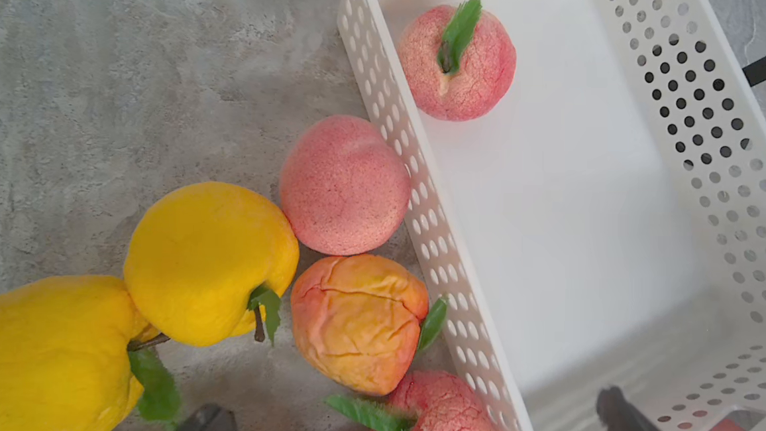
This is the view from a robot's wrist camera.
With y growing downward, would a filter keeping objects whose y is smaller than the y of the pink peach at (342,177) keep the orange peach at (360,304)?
no
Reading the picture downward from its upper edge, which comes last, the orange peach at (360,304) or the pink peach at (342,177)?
the orange peach
